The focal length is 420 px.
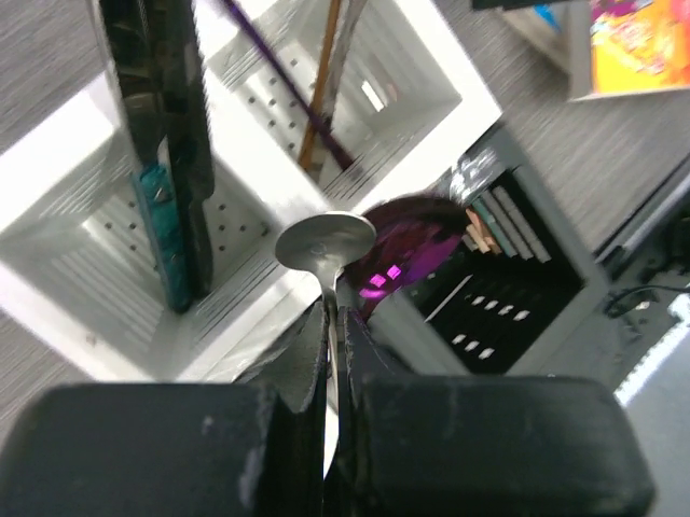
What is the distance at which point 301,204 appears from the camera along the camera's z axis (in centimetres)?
16.0

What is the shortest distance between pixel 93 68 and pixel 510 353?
0.917 feet

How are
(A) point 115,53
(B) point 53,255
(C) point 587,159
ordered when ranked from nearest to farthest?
(A) point 115,53
(B) point 53,255
(C) point 587,159

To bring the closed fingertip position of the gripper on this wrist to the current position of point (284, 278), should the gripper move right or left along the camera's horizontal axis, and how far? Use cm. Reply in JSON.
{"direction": "left", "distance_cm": 2.0}

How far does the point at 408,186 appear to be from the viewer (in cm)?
17.4

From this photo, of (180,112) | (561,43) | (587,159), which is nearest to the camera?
(180,112)

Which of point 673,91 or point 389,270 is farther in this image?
point 673,91

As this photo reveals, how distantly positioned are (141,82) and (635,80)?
322 millimetres

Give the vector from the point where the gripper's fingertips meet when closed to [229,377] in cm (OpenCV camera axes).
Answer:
(-4.1, 2.7, 1.2)

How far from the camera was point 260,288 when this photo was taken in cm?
17.0

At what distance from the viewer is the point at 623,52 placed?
0.945ft

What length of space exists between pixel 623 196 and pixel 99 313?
41.6cm

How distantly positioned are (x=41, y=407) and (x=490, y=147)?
18.3 cm

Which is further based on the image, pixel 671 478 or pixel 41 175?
pixel 671 478

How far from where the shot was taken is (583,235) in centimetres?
37.0

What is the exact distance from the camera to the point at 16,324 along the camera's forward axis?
9.73 inches

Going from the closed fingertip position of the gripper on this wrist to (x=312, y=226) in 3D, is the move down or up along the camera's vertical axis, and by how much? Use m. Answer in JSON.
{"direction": "up", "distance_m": 0.029}

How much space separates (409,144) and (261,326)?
0.098 metres

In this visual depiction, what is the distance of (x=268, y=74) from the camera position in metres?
0.271

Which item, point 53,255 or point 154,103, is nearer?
point 154,103

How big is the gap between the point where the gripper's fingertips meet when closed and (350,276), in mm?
19

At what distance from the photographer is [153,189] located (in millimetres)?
158

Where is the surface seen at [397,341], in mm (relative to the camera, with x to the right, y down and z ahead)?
(22, 34, 180)

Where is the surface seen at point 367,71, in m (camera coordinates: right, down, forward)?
(0.011, -0.099, 0.221)

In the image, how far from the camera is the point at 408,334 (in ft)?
0.592

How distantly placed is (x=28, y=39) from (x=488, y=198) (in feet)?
0.873

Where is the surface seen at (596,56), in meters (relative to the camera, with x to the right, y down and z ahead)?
(0.168, -0.137, 0.280)
